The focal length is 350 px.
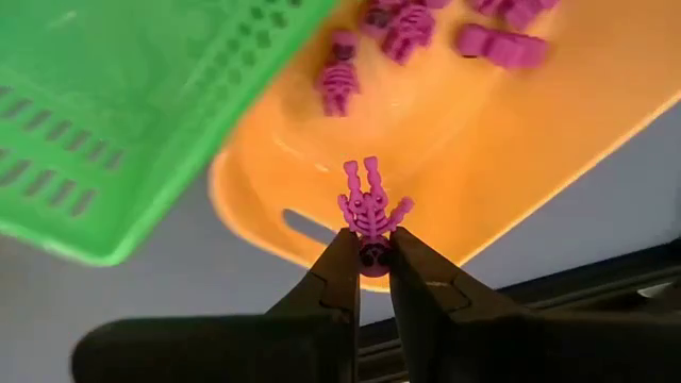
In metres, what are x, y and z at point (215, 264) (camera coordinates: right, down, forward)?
(-0.073, 0.045, 0.207)

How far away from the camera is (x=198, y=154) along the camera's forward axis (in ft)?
0.333

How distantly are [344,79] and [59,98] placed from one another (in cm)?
11.4

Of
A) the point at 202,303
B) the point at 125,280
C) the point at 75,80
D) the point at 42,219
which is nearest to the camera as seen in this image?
the point at 42,219

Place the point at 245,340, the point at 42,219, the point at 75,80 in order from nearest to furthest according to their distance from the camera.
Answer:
1. the point at 245,340
2. the point at 42,219
3. the point at 75,80

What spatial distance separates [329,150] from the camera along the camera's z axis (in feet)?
0.541

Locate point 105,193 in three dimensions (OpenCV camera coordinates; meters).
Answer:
(-0.088, 0.001, 0.131)

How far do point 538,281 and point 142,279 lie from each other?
26.9cm

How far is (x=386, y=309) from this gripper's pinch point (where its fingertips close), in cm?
16.3

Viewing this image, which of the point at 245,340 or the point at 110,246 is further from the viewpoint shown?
the point at 110,246

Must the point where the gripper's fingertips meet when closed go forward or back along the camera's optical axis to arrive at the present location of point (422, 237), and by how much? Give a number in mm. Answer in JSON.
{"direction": "forward", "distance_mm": 47}

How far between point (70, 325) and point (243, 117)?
0.222 m

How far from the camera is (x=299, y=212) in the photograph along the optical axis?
0.149m

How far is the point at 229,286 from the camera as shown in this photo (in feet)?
0.721

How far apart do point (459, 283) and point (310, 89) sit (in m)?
0.105

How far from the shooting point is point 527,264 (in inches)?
9.56

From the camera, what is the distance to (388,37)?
133 mm

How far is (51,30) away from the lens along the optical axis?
123 mm

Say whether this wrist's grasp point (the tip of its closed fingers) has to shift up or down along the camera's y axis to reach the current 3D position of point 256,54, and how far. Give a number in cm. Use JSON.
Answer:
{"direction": "up", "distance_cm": 5.6}

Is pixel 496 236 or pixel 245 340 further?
pixel 496 236

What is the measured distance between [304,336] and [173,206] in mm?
164

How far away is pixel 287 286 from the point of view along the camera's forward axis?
22.6cm

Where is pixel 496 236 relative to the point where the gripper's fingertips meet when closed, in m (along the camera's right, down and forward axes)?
(0.050, 0.000, 0.025)

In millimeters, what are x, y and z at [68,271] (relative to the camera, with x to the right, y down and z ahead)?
(-154, 47, 196)

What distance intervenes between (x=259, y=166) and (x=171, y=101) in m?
0.045

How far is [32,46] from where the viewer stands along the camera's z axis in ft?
0.412
